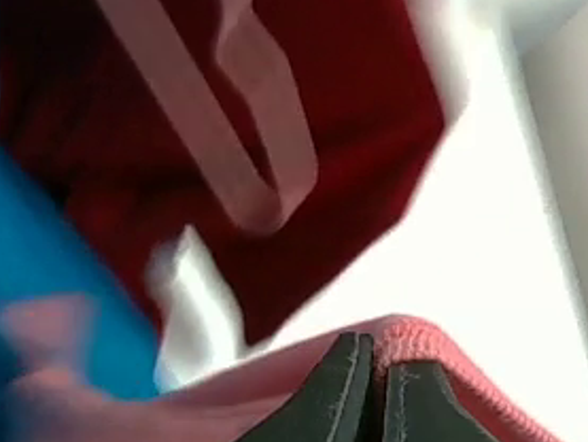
What's the camera depth reading for the surface at (219, 81) (centimetres)? A rough figure will do.
42 centimetres
Need depth of the surface at (353, 302) from the camera. Give it in centimetres. A rough figure will do.
69 centimetres
what depth is the surface at (385, 196) at
Give it in centimetres. A rough figure will do.
44 centimetres
How far apart, point to point, are the surface at (349, 86) and the surface at (385, 196) (centimetres)? A rough figure will do.
6 centimetres
how far away is the surface at (353, 302) from the surface at (219, 81)
Give it in centimetres. A rough figure will do.
31 centimetres
